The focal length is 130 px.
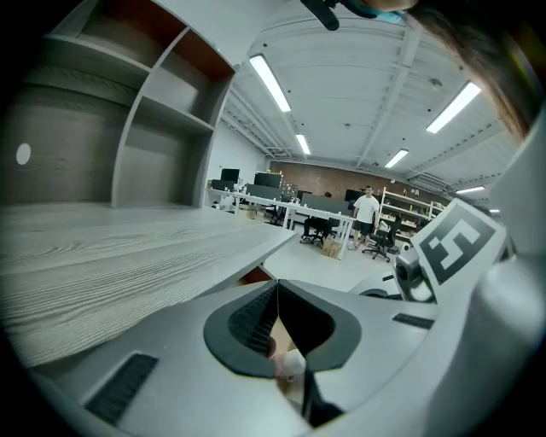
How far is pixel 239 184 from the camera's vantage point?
3033 millimetres

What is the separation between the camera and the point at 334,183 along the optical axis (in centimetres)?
445.3

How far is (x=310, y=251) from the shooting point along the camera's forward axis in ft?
7.65

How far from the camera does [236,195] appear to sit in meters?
2.78

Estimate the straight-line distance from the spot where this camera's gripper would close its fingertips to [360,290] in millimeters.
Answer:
102

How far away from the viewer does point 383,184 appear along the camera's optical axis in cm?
386.7

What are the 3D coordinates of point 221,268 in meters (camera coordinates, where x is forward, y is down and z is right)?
(0.114, 0.050, -0.051)

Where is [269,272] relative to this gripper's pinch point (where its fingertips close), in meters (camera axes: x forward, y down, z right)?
(0.159, 0.069, -0.021)

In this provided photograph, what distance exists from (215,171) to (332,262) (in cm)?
360.7

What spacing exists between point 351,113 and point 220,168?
11.678 ft

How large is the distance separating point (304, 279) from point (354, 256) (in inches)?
67.30

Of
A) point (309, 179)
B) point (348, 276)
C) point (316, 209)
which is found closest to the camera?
point (348, 276)

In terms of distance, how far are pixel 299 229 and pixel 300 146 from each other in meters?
2.68

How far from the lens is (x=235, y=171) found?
294.0 centimetres

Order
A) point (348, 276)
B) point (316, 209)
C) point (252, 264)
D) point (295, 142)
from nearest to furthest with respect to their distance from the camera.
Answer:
point (252, 264) < point (348, 276) < point (316, 209) < point (295, 142)

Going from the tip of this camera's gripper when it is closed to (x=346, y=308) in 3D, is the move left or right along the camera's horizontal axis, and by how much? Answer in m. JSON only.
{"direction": "right", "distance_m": 0.029}

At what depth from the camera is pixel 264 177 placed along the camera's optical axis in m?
2.61

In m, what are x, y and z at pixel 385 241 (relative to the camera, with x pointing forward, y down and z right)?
(2.491, 0.577, 2.613)

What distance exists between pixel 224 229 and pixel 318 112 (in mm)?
3241

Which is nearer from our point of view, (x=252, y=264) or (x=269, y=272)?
(x=252, y=264)

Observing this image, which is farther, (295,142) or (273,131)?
(295,142)

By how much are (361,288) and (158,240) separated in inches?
10.14

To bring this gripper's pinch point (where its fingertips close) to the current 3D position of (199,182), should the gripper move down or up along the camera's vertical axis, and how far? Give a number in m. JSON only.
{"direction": "up", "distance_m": 0.171}

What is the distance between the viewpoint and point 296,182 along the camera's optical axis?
488.0 centimetres

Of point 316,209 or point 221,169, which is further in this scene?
point 221,169

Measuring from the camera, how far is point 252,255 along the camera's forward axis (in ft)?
0.51

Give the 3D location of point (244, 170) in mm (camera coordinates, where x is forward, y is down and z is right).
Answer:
(4329, -1643, -1075)
